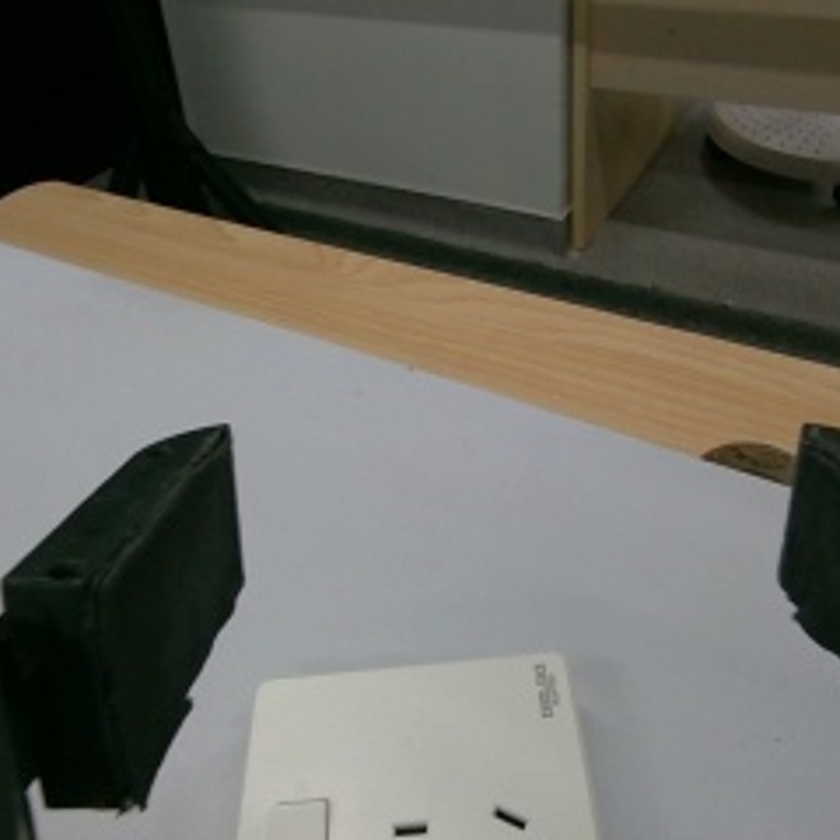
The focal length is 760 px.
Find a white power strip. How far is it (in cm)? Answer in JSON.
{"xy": [418, 754], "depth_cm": 18.8}
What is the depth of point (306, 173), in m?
1.732
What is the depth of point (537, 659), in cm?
20.3
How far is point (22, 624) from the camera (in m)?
0.066
